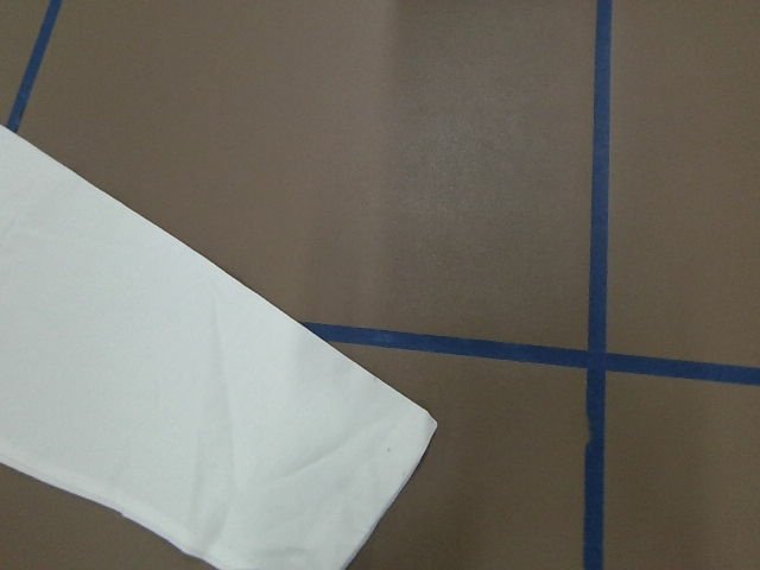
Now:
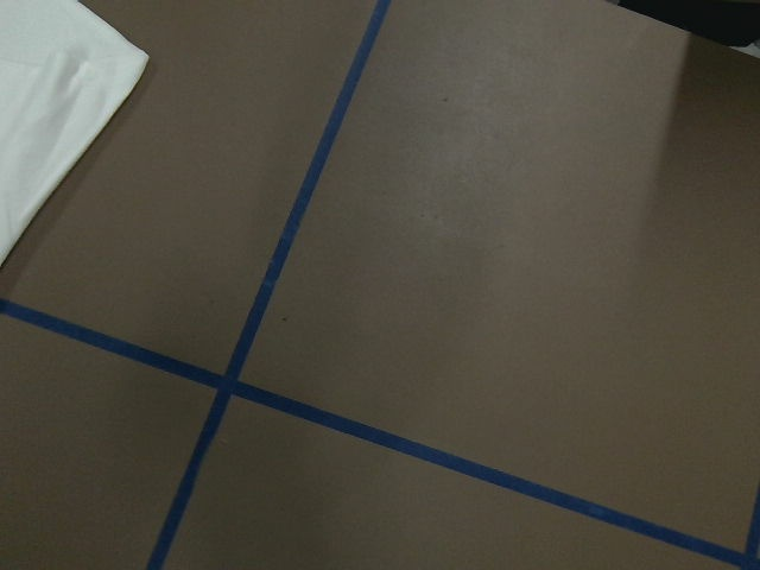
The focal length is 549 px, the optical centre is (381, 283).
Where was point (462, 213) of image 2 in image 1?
[188, 64]
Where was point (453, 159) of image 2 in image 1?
[173, 17]
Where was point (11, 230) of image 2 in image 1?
out of view
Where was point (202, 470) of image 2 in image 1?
out of view
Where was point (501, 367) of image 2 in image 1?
[249, 206]
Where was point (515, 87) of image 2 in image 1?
out of view
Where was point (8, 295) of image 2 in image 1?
out of view
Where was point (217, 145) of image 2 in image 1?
out of view
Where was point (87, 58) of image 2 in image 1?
out of view
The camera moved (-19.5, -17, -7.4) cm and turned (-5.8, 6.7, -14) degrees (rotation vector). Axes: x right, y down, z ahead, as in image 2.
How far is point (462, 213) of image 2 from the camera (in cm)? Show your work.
Same point in image 1: (188, 64)
Lens distortion: small
With the camera's turn undone = (188, 64) rotated by (5.8, -6.7, 14) degrees = (174, -68)
Parallax in x = 174 - 462 = -288 px
Pixels from centre = 174 - 381 = -207 px
Depth = (focal length * move right - pixels from centre * move ahead) / parallax = (549 * (-19.5) - (-207) * (-7.4)) / (-288) = (-10705.5 - 1531.8) / (-288) = -12237.3 / (-288) = 42.5 cm
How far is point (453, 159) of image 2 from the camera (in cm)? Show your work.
Same point in image 1: (173, 17)
Lens distortion: small
With the camera's turn undone = (173, 17) rotated by (5.8, -6.7, 14) degrees = (168, -127)
Parallax in y = -127 - 159 = -286 px
Pixels from centre = -127 - 283 = -410 px
Depth = (focal length * move down - pixels from centre * move ahead) / parallax = (549 * (-17) - (-410) * (-7.4)) / (-286) = (-9333 - 3034) / (-286) = -12367 / (-286) = 43.2 cm
